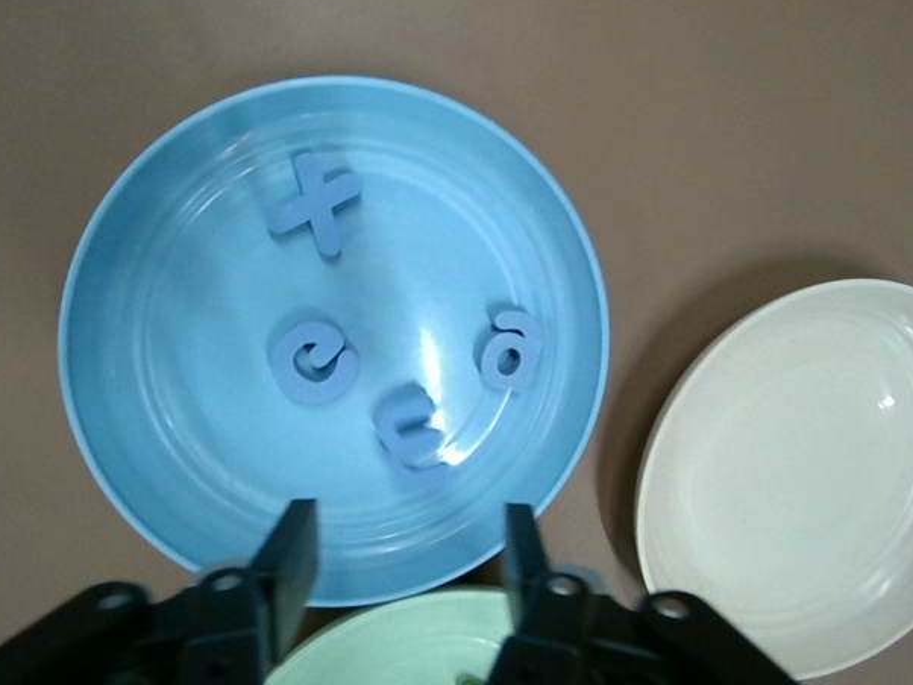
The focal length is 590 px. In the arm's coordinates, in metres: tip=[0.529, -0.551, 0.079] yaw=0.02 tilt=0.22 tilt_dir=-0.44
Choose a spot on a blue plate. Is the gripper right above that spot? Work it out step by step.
Blue plate: at (140, 412)
Where the gripper would land: (384, 448)
Gap right in the picture ≈ -0.088 m
Gap up in the picture ≈ 0.024 m
Picture right, in the arm's axes = (cos(yaw), sin(yaw)) = (cos(0.02), sin(0.02)) = (1.000, 0.020)
Picture up, in the arm's axes = (-sin(yaw), cos(yaw)) = (-0.020, 1.000)
Move = gap right · picture right + gap up · picture up = -0.088 · (1.000, 0.020) + 0.024 · (-0.020, 1.000) = (-0.088, 0.022) m
Target = tip + move = (0.529, -0.551) + (-0.088, 0.022) = (0.441, -0.529) m
Distance to move = √((-0.088)² + 0.022²) = 0.091 m
Lined up (within 0.02 m)? 0.091 ≥ 0.02, so no
